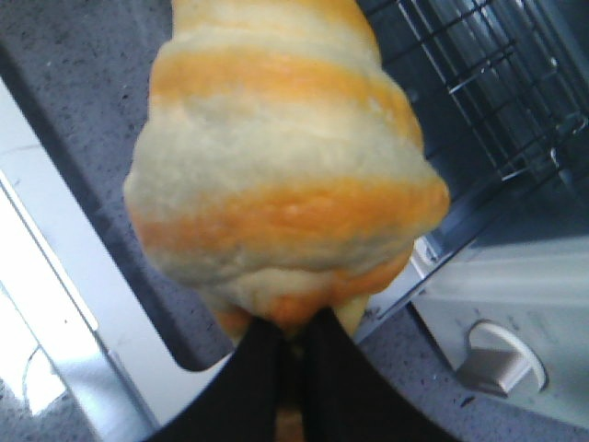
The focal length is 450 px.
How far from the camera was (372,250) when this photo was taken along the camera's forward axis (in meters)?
0.11

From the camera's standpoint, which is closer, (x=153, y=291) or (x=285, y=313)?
(x=285, y=313)

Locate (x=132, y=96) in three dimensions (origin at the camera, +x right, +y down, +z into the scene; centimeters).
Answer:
(-8.8, -6.2, 24.2)

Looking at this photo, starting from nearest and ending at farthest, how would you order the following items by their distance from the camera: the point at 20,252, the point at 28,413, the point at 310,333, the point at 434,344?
the point at 310,333 < the point at 20,252 < the point at 28,413 < the point at 434,344

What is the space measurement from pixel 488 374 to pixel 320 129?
0.16 m

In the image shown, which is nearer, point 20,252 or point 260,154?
point 260,154

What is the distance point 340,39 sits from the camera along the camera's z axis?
0.375 ft

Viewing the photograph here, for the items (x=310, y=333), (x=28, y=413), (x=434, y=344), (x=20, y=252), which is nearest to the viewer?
(x=310, y=333)

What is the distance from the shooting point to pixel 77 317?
0.18 metres

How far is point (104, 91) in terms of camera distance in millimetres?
236

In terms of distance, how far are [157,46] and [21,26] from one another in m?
0.07

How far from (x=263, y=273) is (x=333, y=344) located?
0.02m

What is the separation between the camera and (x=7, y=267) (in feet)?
0.58

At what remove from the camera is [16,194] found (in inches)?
7.17

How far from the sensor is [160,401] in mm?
191

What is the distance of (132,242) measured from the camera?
0.23 m

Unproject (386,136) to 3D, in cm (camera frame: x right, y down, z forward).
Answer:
(2.2, -1.8, 11.2)

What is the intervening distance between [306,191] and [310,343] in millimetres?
32

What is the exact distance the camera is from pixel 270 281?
3.99 inches

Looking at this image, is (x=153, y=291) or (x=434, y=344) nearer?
(x=153, y=291)

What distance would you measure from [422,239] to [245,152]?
164 mm

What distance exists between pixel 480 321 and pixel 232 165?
0.16m

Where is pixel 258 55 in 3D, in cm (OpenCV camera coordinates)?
(-0.9, -3.5, 10.2)
